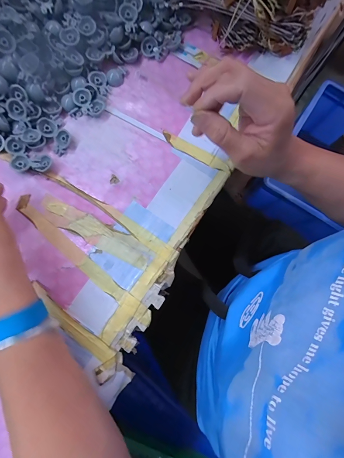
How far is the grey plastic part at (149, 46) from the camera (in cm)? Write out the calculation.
Endpoints: (149, 35), (149, 58)
Real size ≈ 3.2 cm
Size in pixels = 58 - 35 = 23 px
Focal length ≈ 260 px
Depth = focal length * real size / size in pixels = 260 * 3.2 / 23 = 36.2 cm
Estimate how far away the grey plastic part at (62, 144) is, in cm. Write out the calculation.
Endpoints: (61, 129), (61, 156)
Real size ≈ 3.6 cm
Size in pixels = 156 - 129 = 27 px
Depth = focal length * real size / size in pixels = 260 * 3.6 / 27 = 34.7 cm
